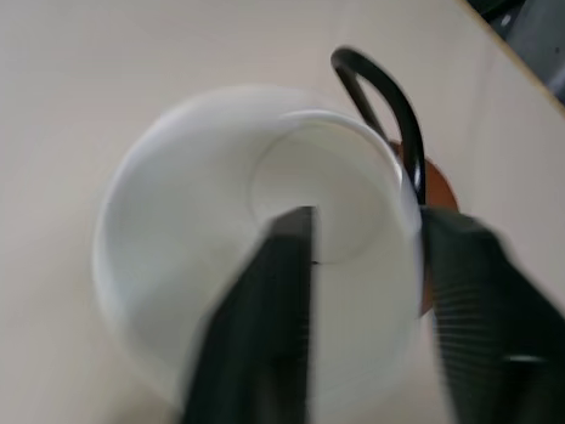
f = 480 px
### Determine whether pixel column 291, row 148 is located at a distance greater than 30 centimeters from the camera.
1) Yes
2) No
2) No

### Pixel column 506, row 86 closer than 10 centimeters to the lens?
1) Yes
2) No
2) No

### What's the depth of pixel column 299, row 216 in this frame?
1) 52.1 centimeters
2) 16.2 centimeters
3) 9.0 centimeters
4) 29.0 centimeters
3) 9.0 centimeters

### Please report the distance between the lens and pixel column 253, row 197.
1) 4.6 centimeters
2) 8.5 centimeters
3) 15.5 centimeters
3) 15.5 centimeters

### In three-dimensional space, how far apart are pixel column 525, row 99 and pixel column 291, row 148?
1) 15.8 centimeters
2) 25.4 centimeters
1) 15.8 centimeters

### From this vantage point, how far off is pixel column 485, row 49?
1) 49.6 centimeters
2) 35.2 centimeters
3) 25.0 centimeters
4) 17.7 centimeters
3) 25.0 centimeters

